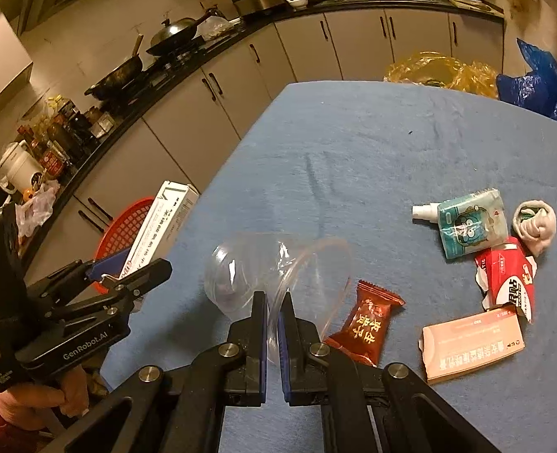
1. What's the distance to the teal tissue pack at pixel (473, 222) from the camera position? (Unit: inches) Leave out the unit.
7.8
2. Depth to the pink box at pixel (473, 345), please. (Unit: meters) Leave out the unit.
0.149
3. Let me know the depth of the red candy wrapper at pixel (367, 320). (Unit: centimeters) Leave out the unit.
19.2
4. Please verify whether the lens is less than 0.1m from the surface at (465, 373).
no
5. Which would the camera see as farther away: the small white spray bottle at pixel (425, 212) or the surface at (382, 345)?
small white spray bottle at pixel (425, 212)
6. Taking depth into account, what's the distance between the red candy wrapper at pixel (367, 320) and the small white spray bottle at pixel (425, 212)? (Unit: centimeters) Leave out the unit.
13.4
